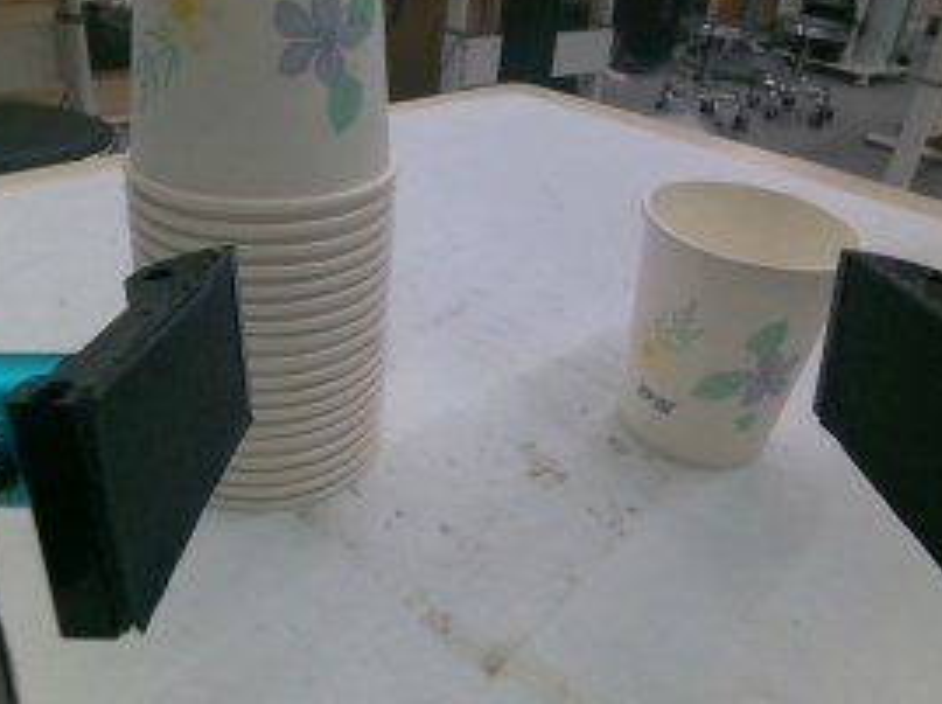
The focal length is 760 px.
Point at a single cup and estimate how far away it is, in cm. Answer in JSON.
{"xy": [730, 323], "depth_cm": 22.4}
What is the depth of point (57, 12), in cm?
173.5
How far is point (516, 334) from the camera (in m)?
0.322
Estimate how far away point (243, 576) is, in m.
0.200
